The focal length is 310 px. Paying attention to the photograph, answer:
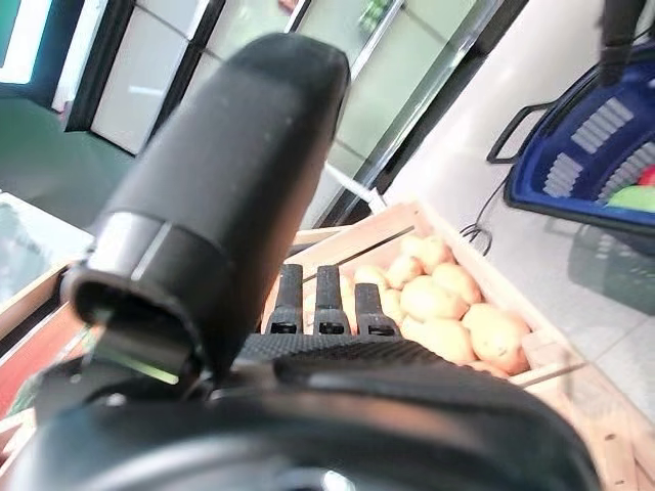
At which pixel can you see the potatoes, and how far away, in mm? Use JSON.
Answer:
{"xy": [450, 307], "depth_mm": 410}

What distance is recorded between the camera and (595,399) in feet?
0.757

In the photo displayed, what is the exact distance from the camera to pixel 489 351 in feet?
1.041

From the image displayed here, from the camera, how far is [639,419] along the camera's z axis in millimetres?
203

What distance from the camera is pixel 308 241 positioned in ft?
2.270
